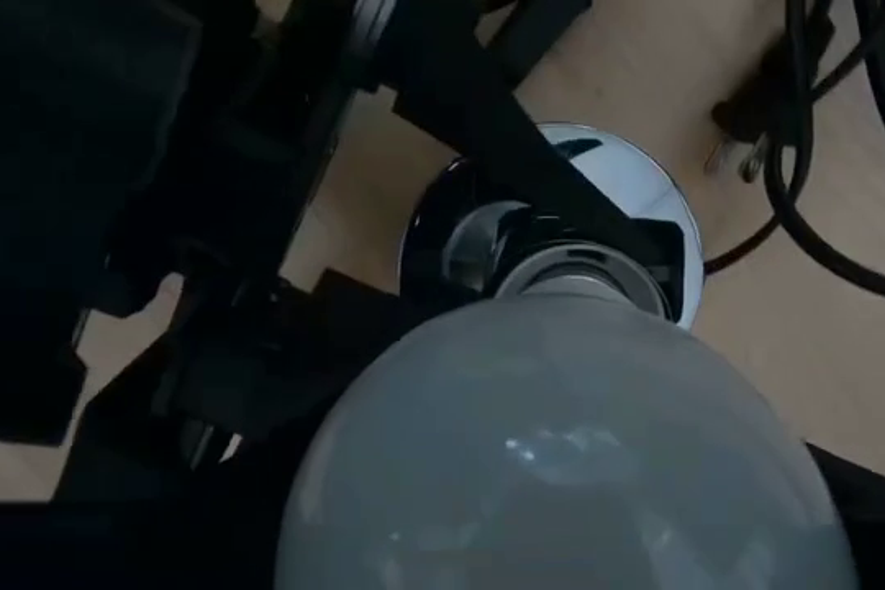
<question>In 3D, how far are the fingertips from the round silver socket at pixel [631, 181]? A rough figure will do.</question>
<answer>The Euclidean distance from the gripper fingertips to the round silver socket at pixel [631, 181] is 9 centimetres.</answer>
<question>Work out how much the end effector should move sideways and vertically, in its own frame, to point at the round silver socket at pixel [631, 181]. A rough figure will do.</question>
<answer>In the gripper's own frame, pointing the fingers straight at the round silver socket at pixel [631, 181] calls for a shift of 4 centimetres right and 3 centimetres up.</answer>
